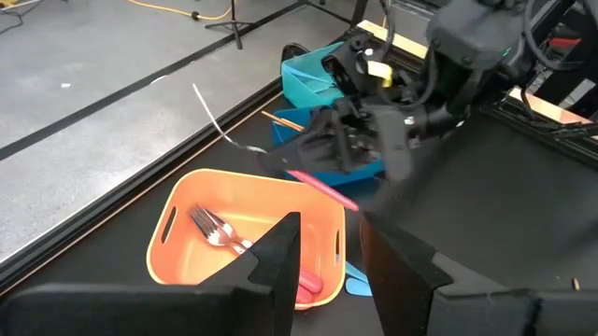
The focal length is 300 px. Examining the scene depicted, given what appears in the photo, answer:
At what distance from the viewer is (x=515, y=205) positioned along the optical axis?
1.681 ft

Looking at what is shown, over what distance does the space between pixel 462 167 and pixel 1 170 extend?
1.831 meters

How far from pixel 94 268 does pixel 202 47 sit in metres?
2.071

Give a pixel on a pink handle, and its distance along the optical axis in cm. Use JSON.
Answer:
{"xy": [224, 236], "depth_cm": 39.1}

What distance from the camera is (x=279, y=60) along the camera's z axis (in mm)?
2136

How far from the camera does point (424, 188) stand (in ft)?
1.674

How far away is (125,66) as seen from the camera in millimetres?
1886

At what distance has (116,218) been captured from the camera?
1.332 ft

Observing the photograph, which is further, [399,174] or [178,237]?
[178,237]

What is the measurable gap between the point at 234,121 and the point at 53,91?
1744mm

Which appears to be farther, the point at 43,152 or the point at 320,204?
the point at 43,152

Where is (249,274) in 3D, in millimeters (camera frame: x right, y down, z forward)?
(-10, 21, 61)

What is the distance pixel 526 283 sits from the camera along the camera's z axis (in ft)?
1.397

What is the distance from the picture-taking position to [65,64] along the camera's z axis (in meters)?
1.828

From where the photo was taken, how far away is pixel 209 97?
1.804 meters

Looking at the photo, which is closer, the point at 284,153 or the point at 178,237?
the point at 284,153

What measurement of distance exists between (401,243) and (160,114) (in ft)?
5.955

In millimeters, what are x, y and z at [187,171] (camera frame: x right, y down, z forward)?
(-178, 0, 471)
